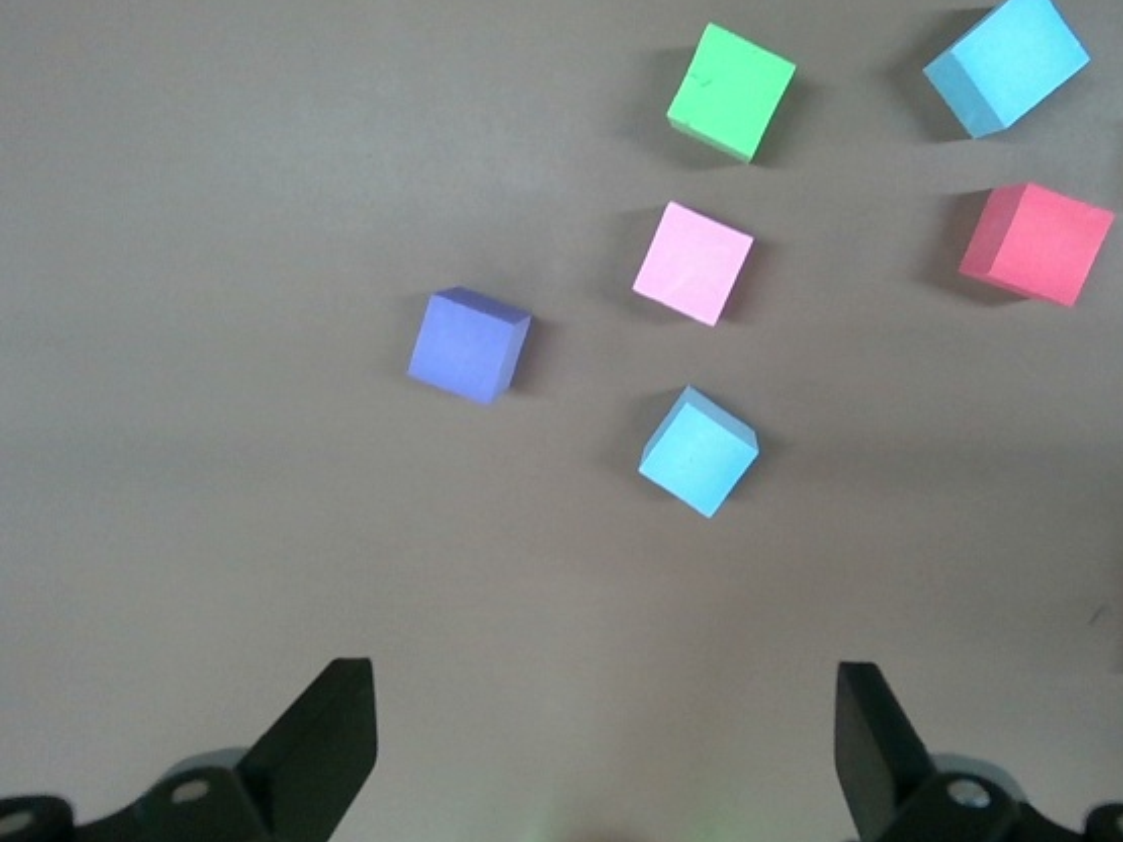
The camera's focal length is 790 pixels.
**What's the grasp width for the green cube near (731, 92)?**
A grasp on the green cube near (731, 92) requires a jaw opening of about 2.3 inches.

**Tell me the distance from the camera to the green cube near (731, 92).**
In this image, the depth of the green cube near (731, 92) is roughly 19.0 inches.

